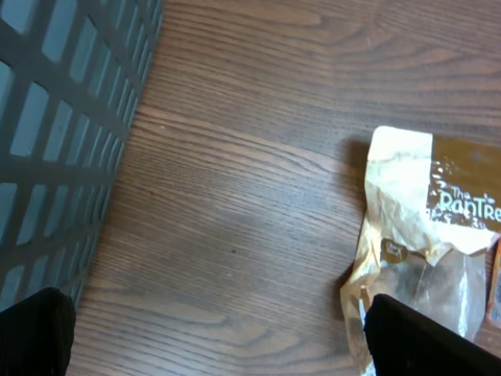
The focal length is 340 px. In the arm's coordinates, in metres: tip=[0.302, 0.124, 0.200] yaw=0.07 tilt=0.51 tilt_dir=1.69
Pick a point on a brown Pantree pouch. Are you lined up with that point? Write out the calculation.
Brown Pantree pouch: at (456, 191)
Where the gripper would land: (222, 238)
Error right in the picture ≈ 0.172 m
Error up in the picture ≈ 0.042 m
Picture right, in the arm's axes = (cos(yaw), sin(yaw)) = (cos(0.07), sin(0.07)) = (0.998, 0.070)
Picture up, in the arm's axes = (-sin(yaw), cos(yaw)) = (-0.070, 0.998)
Move = error right × picture right + error up × picture up = 0.172 × (0.998, 0.070) + 0.042 × (-0.070, 0.998) = (0.169, 0.054) m
Target = tip + move = (0.302, 0.124) + (0.169, 0.054) = (0.471, 0.178) m
Length of the move = √(0.169² + 0.054²) = 0.177 m
Lined up (within 0.02 m)? 0.177 ≥ 0.02, so no
